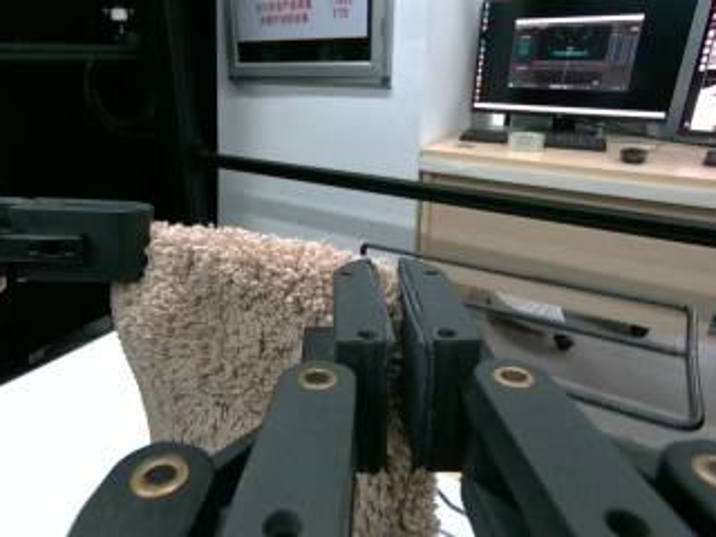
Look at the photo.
Of the two, the surface at x=294, y=287 and the surface at x=372, y=135, the one nearest the camera is the surface at x=294, y=287.
Measured from the camera, the surface at x=421, y=168 is one hundred forty-six centimetres away.
The scene depth at the surface at x=703, y=432 is one hundred forty-three centimetres.
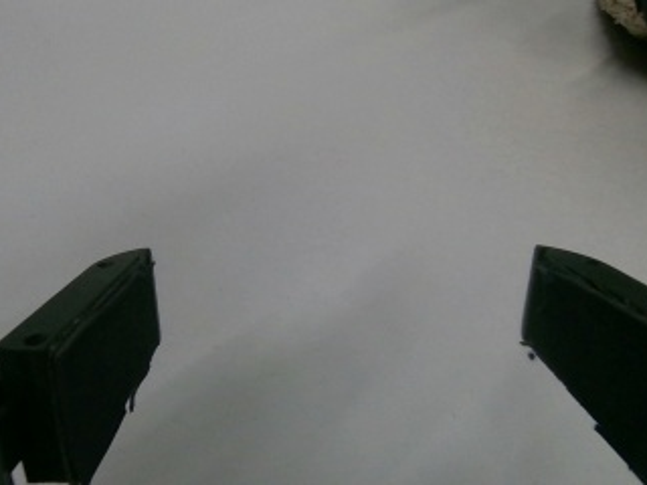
Measured from the camera, the surface at x=371, y=132 is twenty centimetres away.
The scene depth at the surface at x=381, y=358 is fourteen centimetres.
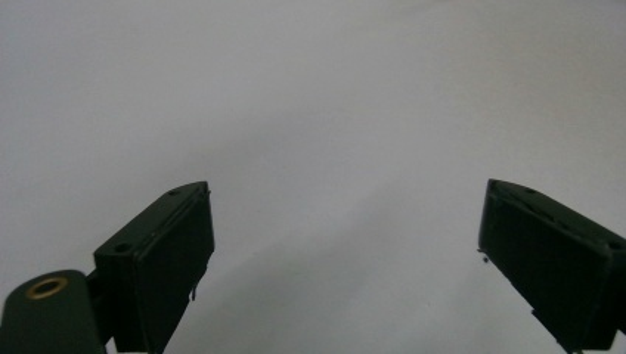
Measured from the camera, the surface at x=269, y=183 is sixteen centimetres away.
The scene depth at the surface at x=9, y=161 is fifteen centimetres.
